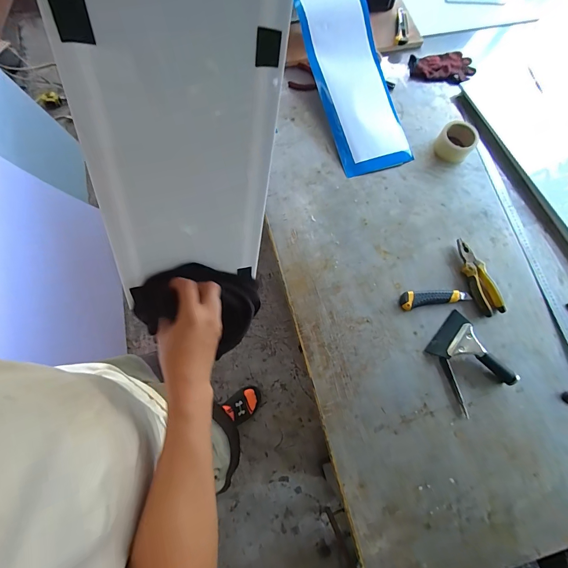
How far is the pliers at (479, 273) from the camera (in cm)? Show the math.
Opposite edges: (457, 238), (494, 313)
Actual size across the view ≈ 19.7 cm
Size in the image = √((494 - 457)² + (313 - 238)²) = 84 px
Focal length ≈ 320 px
Depth = focal length · actual size / size in the image = 320 · 19.7 / 84 = 75.0 cm
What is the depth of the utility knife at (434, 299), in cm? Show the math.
Opposite edges: (398, 305), (467, 293)
Actual size across the view ≈ 16.2 cm
Size in the image = √((467 - 398)² + (305 - 293)²) = 70 px
Depth = focal length · actual size / size in the image = 320 · 16.2 / 70 = 74.1 cm
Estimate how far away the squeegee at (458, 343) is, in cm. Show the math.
Opposite edges: (440, 327), (516, 382)
Actual size across the view ≈ 20.6 cm
Size in the image = √((516 - 440)² + (382 - 327)²) = 94 px
Depth = focal length · actual size / size in the image = 320 · 20.6 / 94 = 70.1 cm
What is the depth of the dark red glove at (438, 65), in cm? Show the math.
Opposite edges: (409, 74), (475, 69)
Actual size across the view ≈ 19.9 cm
Size in the image = √((475 - 409)² + (74 - 69)²) = 66 px
Depth = focal length · actual size / size in the image = 320 · 19.9 / 66 = 96.5 cm
